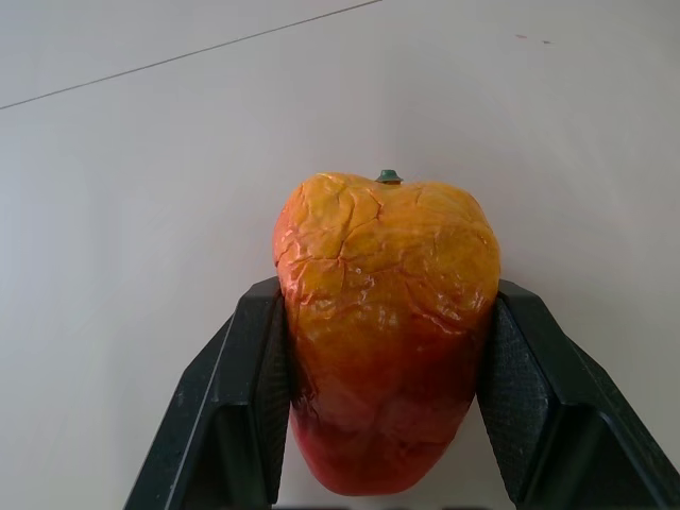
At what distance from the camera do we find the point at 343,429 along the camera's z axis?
8.0cm

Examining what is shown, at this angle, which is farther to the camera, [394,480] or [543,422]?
[394,480]

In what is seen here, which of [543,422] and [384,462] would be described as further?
[384,462]

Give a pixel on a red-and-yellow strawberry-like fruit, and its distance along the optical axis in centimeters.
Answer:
[387, 330], 7.3 centimeters

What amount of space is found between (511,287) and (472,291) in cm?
1.1

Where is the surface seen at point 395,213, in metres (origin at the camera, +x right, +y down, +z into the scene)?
(0.011, -0.008, 0.080)

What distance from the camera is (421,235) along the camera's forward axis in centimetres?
7.6

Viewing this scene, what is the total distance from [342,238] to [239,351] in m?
0.027

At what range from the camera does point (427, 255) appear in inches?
2.92

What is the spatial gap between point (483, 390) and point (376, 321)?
29 millimetres

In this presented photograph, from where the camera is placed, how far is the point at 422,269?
74 millimetres

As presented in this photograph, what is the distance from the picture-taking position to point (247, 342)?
68mm

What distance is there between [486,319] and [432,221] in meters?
0.021

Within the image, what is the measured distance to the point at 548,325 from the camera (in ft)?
0.230

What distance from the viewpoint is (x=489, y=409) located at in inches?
3.11

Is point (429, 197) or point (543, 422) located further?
point (429, 197)

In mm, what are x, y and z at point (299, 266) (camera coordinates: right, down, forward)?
(-8, 2, 78)

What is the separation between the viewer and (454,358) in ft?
0.249
